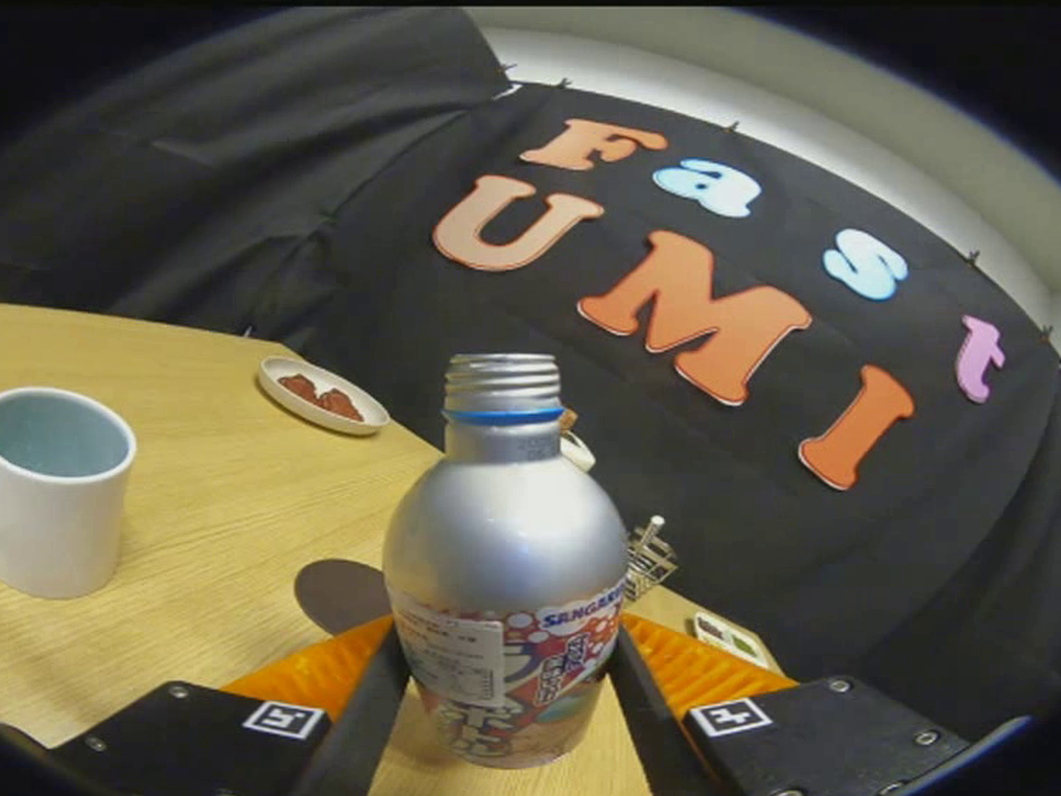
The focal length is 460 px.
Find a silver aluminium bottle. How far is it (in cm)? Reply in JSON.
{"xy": [505, 554], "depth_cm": 9.5}
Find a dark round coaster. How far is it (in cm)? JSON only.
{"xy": [341, 594], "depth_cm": 30.5}
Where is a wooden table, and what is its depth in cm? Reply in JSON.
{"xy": [214, 495], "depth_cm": 30.7}
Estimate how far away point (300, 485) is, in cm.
40.6
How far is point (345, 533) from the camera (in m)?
0.384
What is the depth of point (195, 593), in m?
0.214
